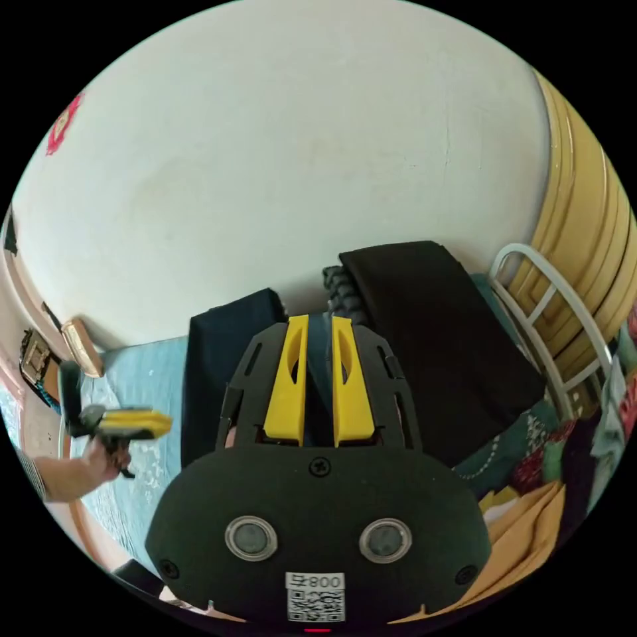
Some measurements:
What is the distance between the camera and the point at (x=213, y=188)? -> 290 mm
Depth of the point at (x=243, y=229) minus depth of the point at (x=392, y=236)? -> -69 mm
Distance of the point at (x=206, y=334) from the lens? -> 349 mm
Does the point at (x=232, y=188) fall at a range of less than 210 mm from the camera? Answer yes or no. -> no
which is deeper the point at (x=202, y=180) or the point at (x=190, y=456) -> the point at (x=202, y=180)
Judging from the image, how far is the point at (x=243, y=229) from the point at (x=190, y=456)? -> 472 mm
